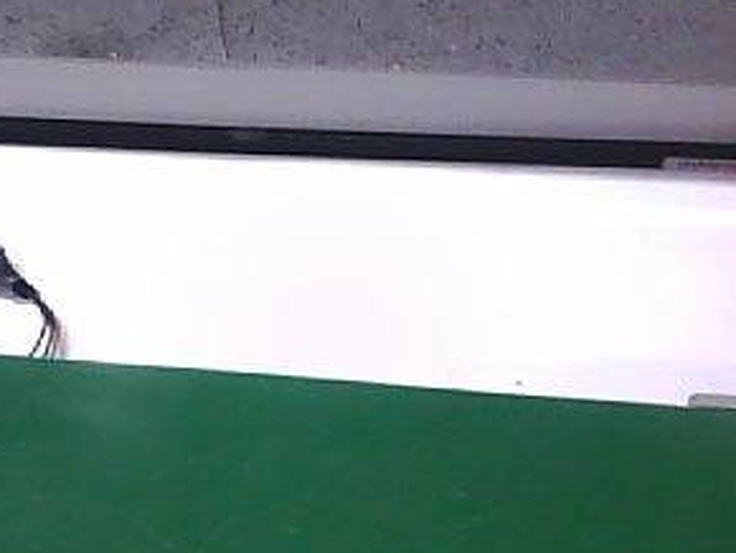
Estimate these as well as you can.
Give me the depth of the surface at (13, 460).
Approximately 0.355 metres.
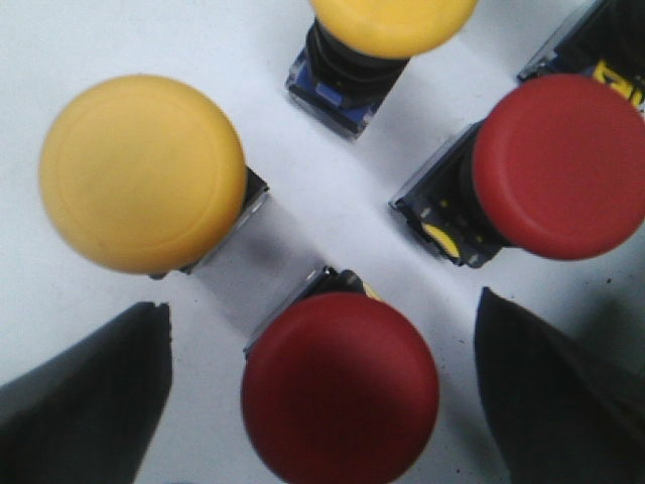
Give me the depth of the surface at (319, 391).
Approximately 0.093 metres.
